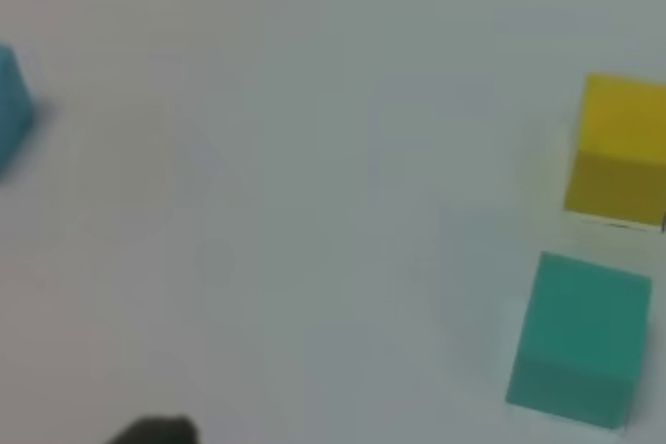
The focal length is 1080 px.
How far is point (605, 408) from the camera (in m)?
0.367
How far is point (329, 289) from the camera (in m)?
0.402
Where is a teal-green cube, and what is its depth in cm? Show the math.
Pixel: (585, 327)
Endpoints: (565, 417), (602, 268)
Size in the image = √((602 - 565)² + (417 - 268)²) = 154 px
Real size ≈ 5.3 cm
Depth = focal length × real size / size in the image = 1080 × 5.3 / 154 = 37.2 cm
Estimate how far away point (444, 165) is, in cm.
44.5
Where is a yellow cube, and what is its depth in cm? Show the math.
Pixel: (632, 123)
Endpoints: (618, 218), (642, 81)
Size in the image = √((642 - 618)² + (218 - 81)²) = 139 px
Real size ≈ 5.5 cm
Depth = focal length × real size / size in the image = 1080 × 5.5 / 139 = 42.7 cm
